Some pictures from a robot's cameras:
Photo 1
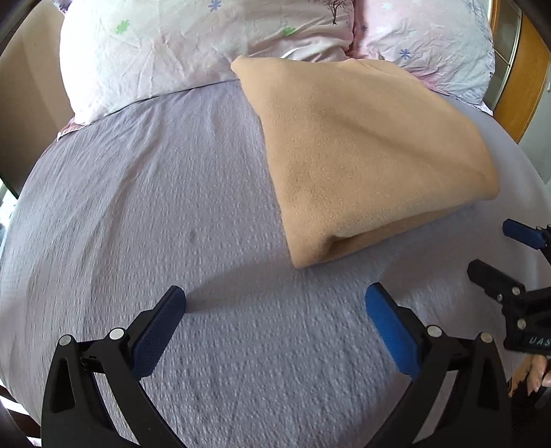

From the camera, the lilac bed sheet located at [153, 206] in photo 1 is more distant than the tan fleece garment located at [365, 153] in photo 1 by 2.1cm.
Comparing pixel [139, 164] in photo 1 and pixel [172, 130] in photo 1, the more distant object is pixel [172, 130] in photo 1.
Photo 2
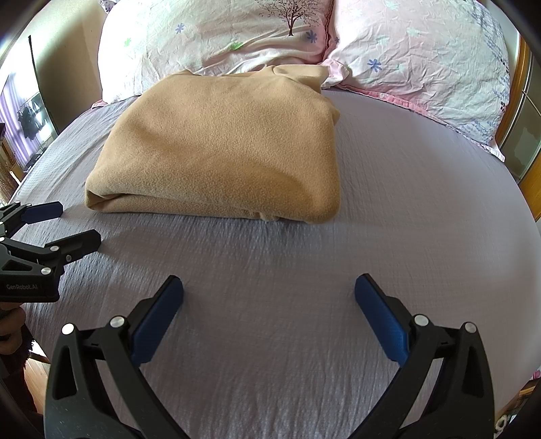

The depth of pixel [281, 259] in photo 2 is 12.0cm.
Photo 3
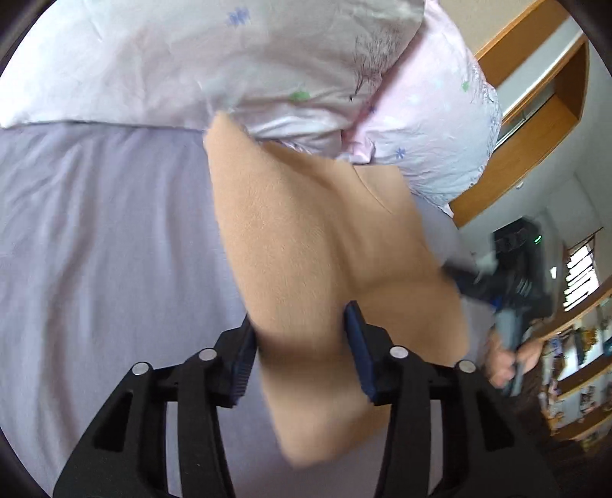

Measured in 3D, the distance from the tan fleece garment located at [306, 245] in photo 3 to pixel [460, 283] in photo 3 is 21.7cm.
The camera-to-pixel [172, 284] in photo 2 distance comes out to 9.4cm.
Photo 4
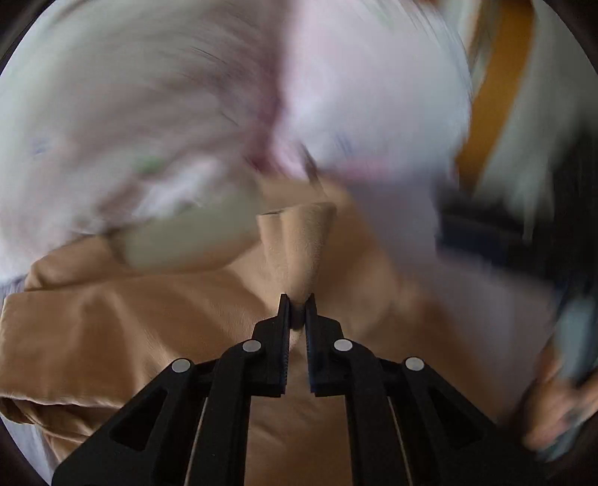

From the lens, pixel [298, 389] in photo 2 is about 7.5cm away.
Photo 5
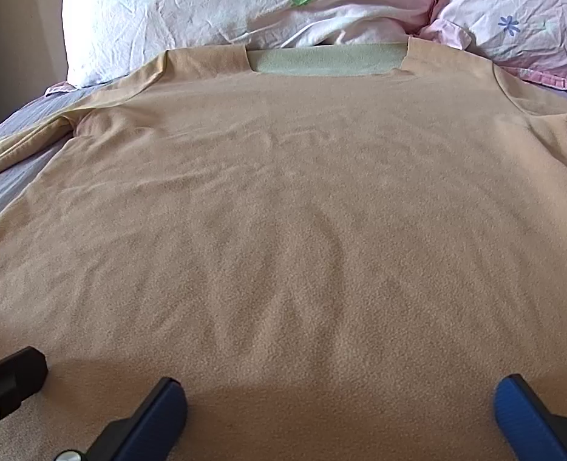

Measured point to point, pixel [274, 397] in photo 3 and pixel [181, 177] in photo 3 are 15.8cm apart.
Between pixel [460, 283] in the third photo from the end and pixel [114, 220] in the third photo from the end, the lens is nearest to pixel [114, 220] in the third photo from the end.
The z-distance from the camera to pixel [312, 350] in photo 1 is 8.9cm.
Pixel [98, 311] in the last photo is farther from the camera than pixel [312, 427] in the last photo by 4.8cm.
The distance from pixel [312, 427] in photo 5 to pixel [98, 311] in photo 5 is 11.5cm.
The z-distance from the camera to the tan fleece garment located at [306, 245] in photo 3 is 12.2cm.
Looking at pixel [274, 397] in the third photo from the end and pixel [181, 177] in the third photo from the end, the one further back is pixel [181, 177] in the third photo from the end.
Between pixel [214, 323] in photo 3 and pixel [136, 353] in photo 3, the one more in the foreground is pixel [136, 353] in photo 3.
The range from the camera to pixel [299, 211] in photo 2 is 10.5cm.
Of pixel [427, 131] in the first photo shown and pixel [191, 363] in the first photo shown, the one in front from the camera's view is pixel [191, 363] in the first photo shown.
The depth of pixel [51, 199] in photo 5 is 25.6cm.
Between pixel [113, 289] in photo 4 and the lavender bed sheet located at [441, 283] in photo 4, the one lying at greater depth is the lavender bed sheet located at [441, 283] in photo 4.
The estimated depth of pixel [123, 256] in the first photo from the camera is 11.4cm.
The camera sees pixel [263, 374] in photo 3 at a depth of 10.4cm.
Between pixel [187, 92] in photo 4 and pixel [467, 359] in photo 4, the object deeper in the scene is pixel [467, 359] in photo 4.
